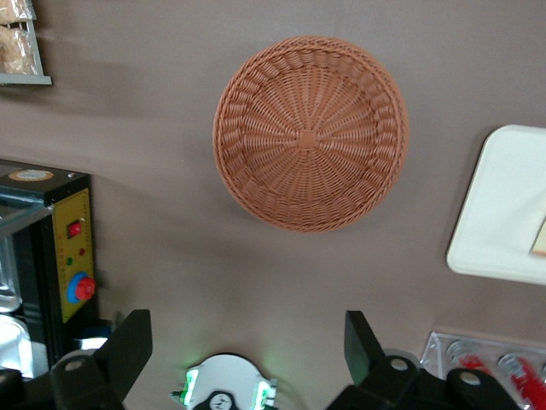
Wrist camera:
**Tell me how far into the scene the spot at pixel (462, 395) sits, measured from the camera. (in mm)**
89

**Is the camera more than 1000 millimetres away from the basket at (309, 131)?**
no

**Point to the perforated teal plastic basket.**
not in frame

**In this picture, how far from the camera is the spot at pixel (222, 242) (mm)?**
630

